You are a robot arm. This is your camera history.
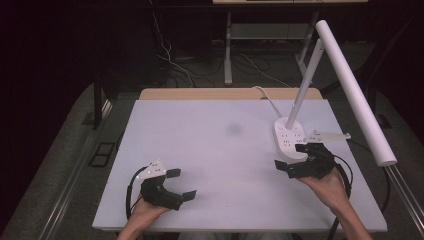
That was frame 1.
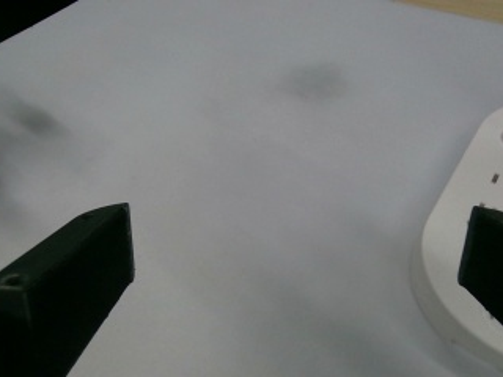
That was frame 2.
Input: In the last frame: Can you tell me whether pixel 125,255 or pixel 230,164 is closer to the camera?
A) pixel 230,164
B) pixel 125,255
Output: B
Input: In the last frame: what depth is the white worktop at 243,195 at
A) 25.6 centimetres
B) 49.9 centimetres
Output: A
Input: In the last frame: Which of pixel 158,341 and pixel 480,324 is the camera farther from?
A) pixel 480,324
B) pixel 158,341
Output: B
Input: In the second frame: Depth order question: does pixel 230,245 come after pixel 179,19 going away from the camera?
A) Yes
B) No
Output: B
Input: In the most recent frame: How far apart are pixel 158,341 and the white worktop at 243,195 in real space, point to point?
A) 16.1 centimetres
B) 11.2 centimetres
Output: B
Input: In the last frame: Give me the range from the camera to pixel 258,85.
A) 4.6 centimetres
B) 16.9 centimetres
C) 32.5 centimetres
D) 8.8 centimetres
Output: C
